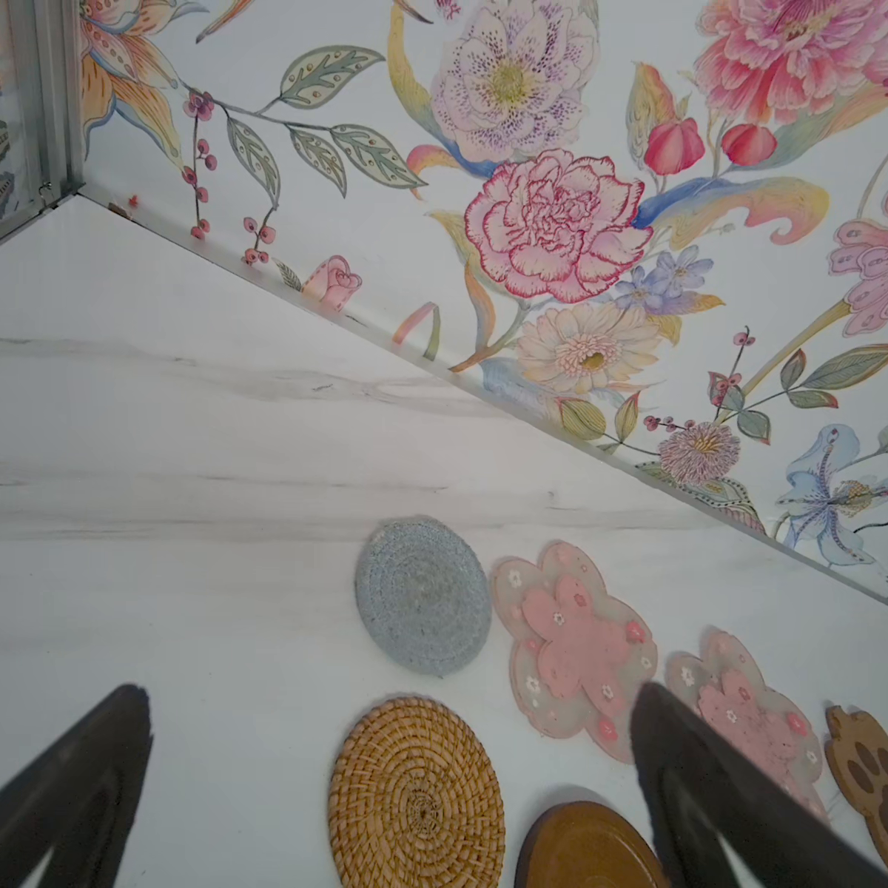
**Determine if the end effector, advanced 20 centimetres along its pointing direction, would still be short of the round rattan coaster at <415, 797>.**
nope

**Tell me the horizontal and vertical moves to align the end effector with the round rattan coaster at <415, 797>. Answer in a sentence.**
The in-plane displacement between the gripper axis and the round rattan coaster at <415, 797> amounts to 1.6 centimetres right and 21.0 centimetres down.

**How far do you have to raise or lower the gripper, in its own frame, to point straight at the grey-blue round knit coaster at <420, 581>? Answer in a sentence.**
In gripper coordinates, the vertical correction needed to align with the grey-blue round knit coaster at <420, 581> is 16.4 centimetres down.

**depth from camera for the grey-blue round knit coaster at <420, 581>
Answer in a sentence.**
The camera sees the grey-blue round knit coaster at <420, 581> at a depth of 36.0 centimetres.

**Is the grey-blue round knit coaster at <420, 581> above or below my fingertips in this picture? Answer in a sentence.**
In the picture, the grey-blue round knit coaster at <420, 581> is above the fingertips.

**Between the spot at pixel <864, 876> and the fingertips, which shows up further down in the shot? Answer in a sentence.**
The spot at pixel <864, 876> is further down in the shot.

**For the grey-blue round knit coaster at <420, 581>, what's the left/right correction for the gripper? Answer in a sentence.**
Seen from the wrist camera, the grey-blue round knit coaster at <420, 581> is offset from the fingertips by 2.5 centimetres right.

